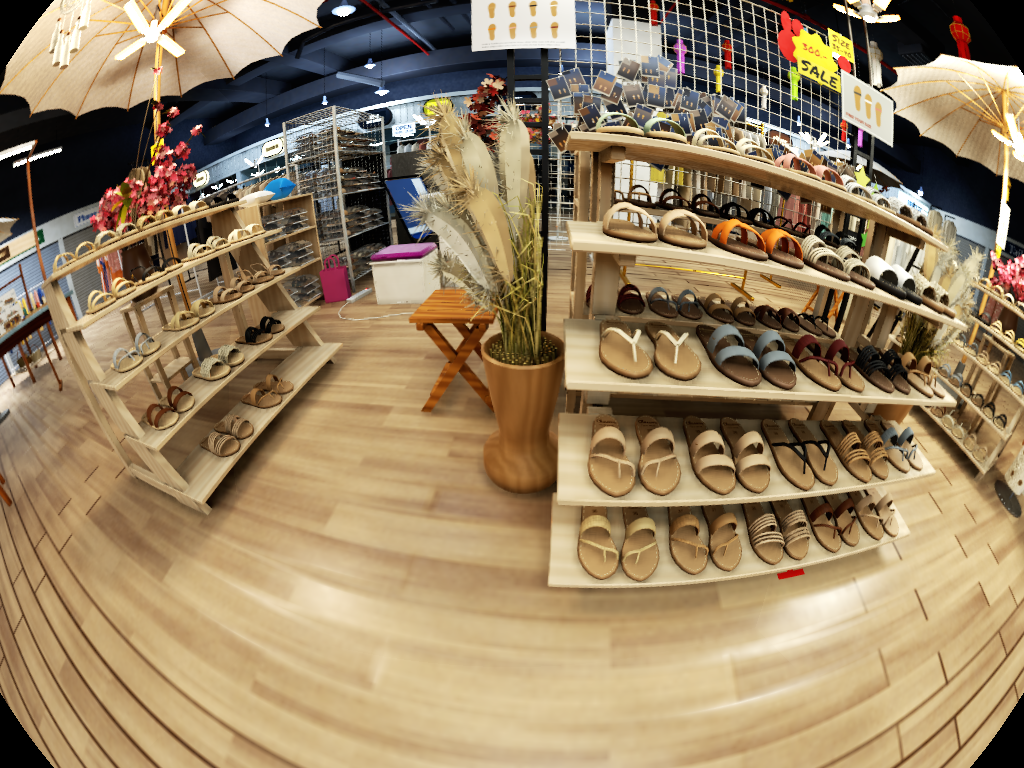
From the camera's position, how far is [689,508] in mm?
797

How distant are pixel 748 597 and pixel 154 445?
169.7 cm

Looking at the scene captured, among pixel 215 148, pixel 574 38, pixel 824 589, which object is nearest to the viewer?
pixel 824 589

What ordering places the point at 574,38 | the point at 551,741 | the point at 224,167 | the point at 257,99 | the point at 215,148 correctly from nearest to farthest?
the point at 551,741 < the point at 574,38 < the point at 257,99 < the point at 224,167 < the point at 215,148

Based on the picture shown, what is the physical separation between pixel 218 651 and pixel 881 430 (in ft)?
6.311

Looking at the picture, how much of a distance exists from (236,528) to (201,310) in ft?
2.685

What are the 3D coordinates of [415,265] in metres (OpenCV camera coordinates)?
(-0.637, -0.782, 2.235)

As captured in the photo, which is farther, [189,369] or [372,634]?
[189,369]

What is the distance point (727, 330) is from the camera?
23.18 inches

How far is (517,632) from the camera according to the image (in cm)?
66.0

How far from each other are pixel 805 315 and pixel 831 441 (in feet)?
1.973

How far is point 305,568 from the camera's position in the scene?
760 mm

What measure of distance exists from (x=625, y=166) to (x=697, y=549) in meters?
4.686

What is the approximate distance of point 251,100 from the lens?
19.503 ft

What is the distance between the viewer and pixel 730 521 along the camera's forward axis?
2.285 ft

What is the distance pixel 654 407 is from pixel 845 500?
32.00 inches

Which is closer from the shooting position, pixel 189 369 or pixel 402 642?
pixel 402 642

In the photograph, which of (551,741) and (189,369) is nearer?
(551,741)

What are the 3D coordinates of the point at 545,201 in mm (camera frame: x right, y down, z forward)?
(116, -630, 1132)

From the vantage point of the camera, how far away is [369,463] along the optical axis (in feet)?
3.640

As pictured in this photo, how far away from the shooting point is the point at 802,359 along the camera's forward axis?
57.8cm

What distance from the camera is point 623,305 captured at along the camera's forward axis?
1083 mm

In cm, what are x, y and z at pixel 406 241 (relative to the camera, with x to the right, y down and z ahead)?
(-123.1, -166.3, 386.1)
